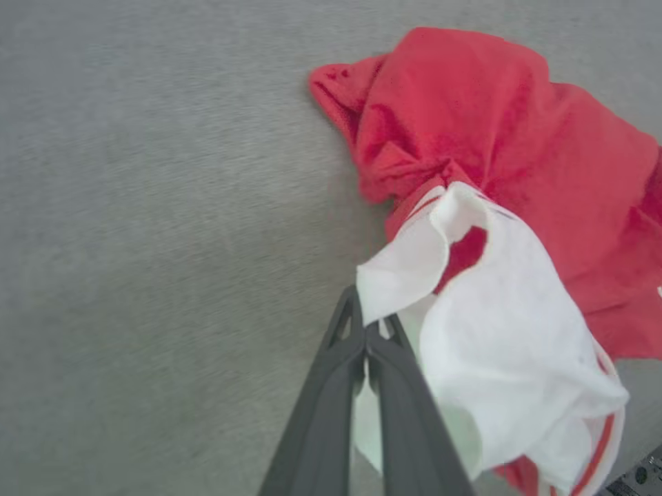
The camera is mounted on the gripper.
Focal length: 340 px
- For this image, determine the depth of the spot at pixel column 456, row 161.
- 18.7cm.
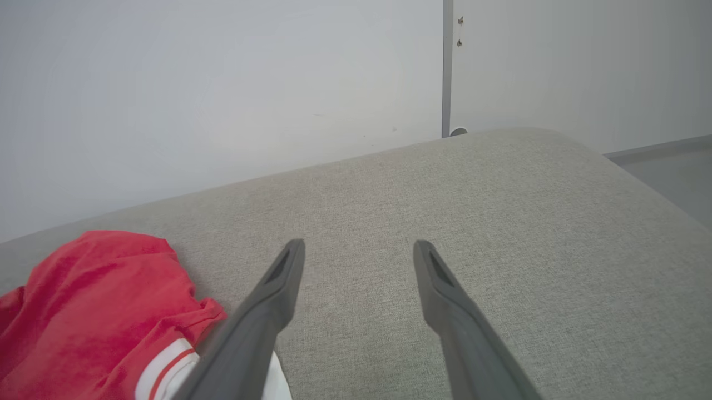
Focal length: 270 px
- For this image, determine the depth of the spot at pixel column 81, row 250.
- 25.5cm.
